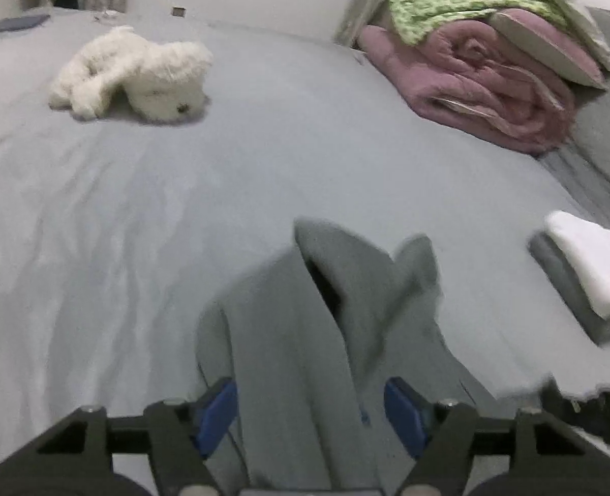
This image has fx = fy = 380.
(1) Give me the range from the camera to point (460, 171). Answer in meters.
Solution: roughly 0.669 meters
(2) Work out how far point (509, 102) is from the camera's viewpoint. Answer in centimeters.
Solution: roughly 86.8 centimeters
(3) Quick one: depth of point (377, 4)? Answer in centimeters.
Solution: roughly 189.3 centimeters
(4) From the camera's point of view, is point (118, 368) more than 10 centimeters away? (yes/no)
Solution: yes
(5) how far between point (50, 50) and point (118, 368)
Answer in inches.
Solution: roughly 35.8 inches
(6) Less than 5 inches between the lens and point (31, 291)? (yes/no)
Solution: no
